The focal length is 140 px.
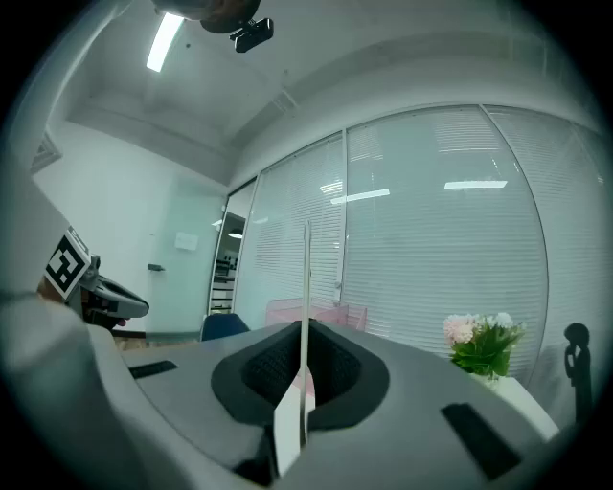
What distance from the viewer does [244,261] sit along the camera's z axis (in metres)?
1.38

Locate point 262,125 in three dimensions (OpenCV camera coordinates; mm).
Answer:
(-804, -2228, 2177)

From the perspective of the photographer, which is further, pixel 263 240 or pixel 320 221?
pixel 263 240

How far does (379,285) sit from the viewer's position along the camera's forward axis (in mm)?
636

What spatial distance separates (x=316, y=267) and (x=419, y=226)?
607mm

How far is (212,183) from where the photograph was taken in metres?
2.03

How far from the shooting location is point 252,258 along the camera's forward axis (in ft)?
4.32

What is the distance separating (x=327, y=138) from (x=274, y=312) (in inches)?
56.94

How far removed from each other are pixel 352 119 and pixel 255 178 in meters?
1.39

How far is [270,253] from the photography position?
118.2 cm

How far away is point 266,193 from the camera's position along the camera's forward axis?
4.887 ft

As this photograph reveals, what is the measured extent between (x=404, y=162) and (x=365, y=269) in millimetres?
683

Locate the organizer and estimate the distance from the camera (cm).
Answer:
(335, 314), 56.9 cm

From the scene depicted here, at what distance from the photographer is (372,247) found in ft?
2.32

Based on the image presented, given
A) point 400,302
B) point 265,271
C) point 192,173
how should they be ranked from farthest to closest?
1. point 192,173
2. point 265,271
3. point 400,302

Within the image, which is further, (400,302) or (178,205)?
(178,205)

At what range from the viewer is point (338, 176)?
3.194 feet

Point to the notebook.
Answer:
(306, 287)

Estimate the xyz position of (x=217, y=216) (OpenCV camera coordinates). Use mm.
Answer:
(-1409, -455, 2076)
